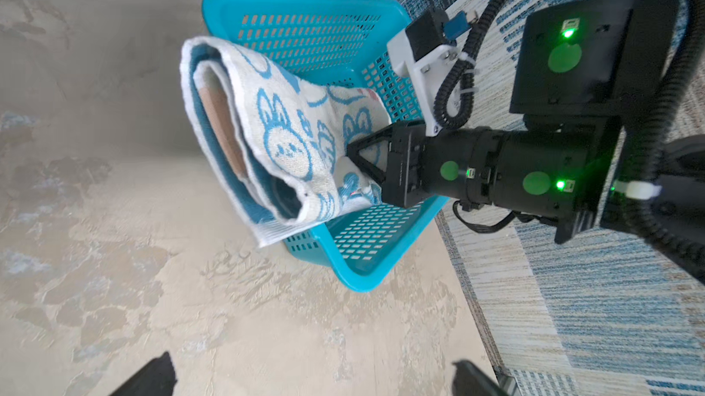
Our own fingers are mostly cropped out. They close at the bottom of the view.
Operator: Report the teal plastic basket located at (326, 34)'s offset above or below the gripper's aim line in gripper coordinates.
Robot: up: 11.3 cm
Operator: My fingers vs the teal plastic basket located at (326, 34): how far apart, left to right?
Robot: right: 2.4 cm
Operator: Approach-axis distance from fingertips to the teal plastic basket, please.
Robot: 35.8 cm
